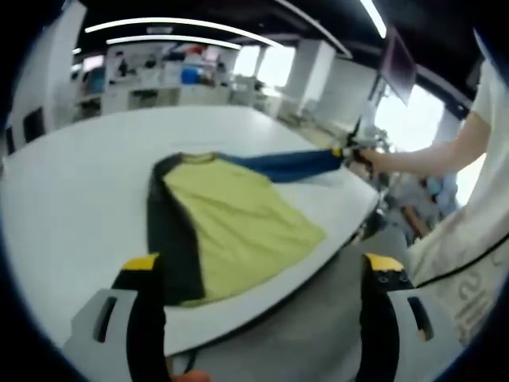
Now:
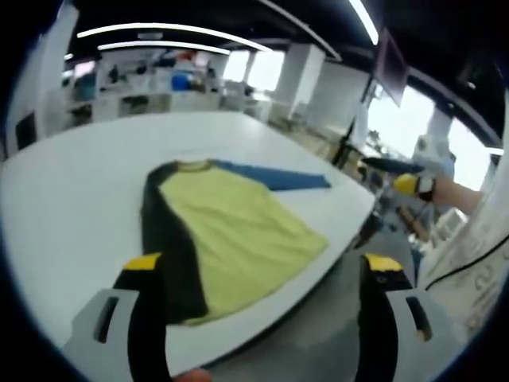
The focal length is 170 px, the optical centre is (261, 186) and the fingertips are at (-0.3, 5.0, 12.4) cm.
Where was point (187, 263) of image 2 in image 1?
[188, 250]
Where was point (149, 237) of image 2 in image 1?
[154, 224]
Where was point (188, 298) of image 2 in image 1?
[187, 282]
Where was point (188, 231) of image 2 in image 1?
[191, 220]
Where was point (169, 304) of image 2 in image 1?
[169, 287]
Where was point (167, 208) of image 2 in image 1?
[171, 198]
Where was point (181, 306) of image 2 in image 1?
[180, 290]
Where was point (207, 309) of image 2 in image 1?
[204, 293]
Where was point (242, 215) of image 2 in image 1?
[243, 205]
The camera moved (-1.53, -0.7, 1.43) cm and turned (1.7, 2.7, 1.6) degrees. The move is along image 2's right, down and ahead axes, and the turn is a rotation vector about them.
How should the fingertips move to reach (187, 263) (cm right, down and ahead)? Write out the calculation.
In image 1: (188, 250)
Lens distortion: too large to triangulate
Depth by eye ≈ 24.7 cm
Right of the camera ≈ -12.6 cm
Down from the camera ≈ 13.2 cm
From the fingertips = (right, down, depth) - fingertips = (-12.6, 13.2, 24.7) - (-0.3, 5.0, 12.4) = (-12.3, 8.2, 12.3) cm
If I closed now, would that point be between the fingertips? no
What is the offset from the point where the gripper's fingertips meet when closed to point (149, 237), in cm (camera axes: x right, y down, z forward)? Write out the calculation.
In image 1: (154, 224)
Lens distortion: too large to triangulate
Depth by eye ≈ 25.7 cm
Right of the camera ≈ -20.9 cm
Down from the camera ≈ 9.6 cm
From the fingertips = (right, down, depth) - fingertips = (-20.9, 9.6, 25.7) - (-0.3, 5.0, 12.4) = (-20.6, 4.6, 13.3) cm
If I closed now, would that point be between the fingertips? no
